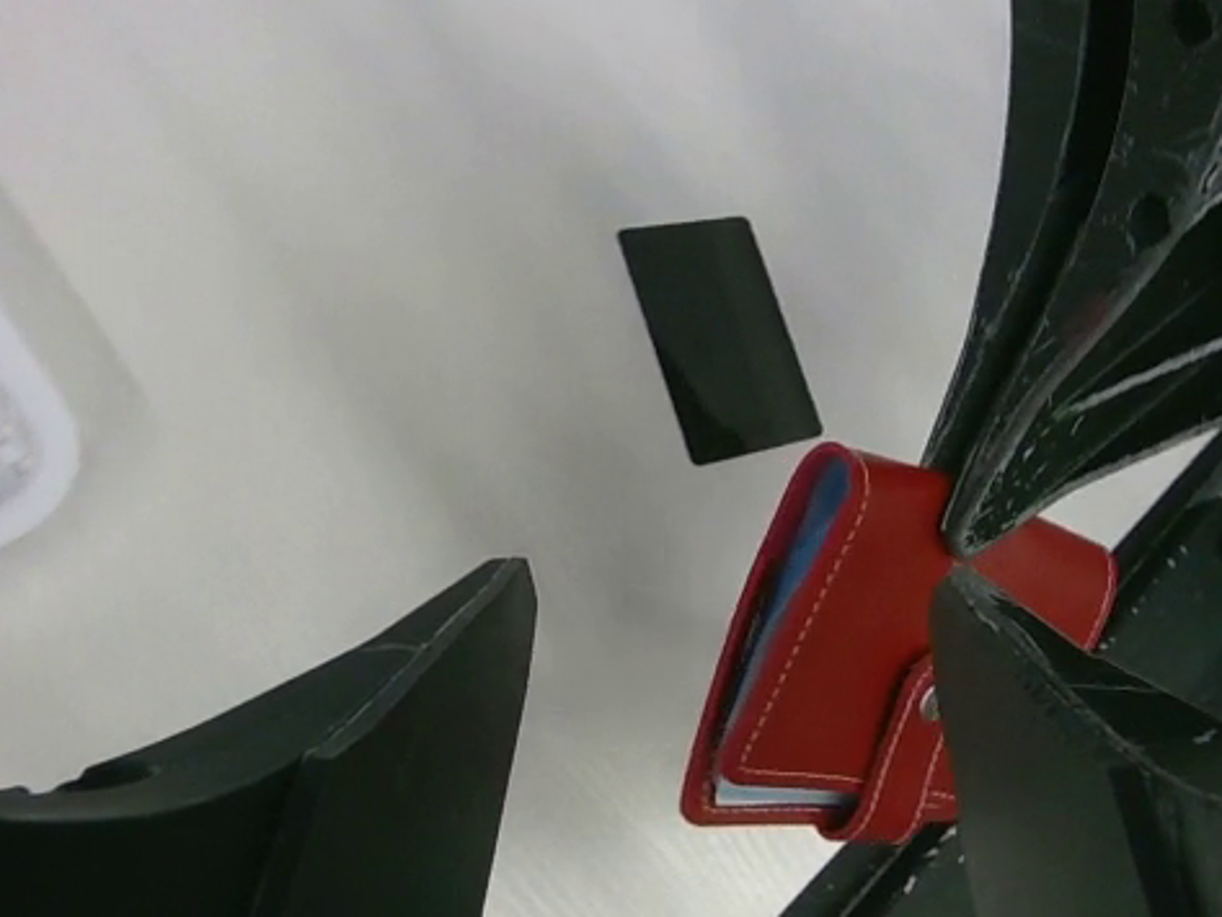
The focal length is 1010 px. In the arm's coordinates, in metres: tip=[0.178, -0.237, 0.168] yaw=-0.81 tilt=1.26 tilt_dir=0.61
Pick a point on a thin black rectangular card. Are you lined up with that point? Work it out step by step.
Thin black rectangular card: pixel (737, 386)
Spot straight below the gripper: (493, 708)
Gap right in the image ≈ 0.074 m
Gap up in the image ≈ 0.111 m
Image right, in the arm's axes = (cos(yaw), sin(yaw)) = (cos(-0.81), sin(-0.81)) = (0.689, -0.724)
Image up, in the arm's axes = (-sin(yaw), cos(yaw)) = (0.724, 0.689)
Move = gap right × image right + gap up × image up = 0.074 × (0.689, -0.724) + 0.111 × (0.724, 0.689) = (0.131, 0.023) m
Goal = tip + move = (0.178, -0.237) + (0.131, 0.023) = (0.309, -0.214) m
Distance to move = √(0.131² + 0.023²) = 0.133 m
Lined up (within 0.02 m)? 0.133 ≥ 0.02, so no
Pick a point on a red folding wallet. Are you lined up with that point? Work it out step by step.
Red folding wallet: pixel (817, 734)
Spot straight below the gripper: (493, 708)
Gap right in the image ≈ 0.044 m
Gap up in the image ≈ -0.014 m
Image right, in the arm's axes = (cos(yaw), sin(yaw)) = (cos(-0.81), sin(-0.81)) = (0.689, -0.724)
Image up, in the arm's axes = (-sin(yaw), cos(yaw)) = (0.724, 0.689)
Move = gap right × image right + gap up × image up = 0.044 × (0.689, -0.724) + (-0.014) × (0.724, 0.689) = (0.020, -0.042) m
Goal = tip + move = (0.178, -0.237) + (0.020, -0.042) = (0.198, -0.279) m
Distance to move = √(0.020² + (-0.042)²) = 0.047 m
Lined up (within 0.02 m)? 0.047 ≥ 0.02, so no
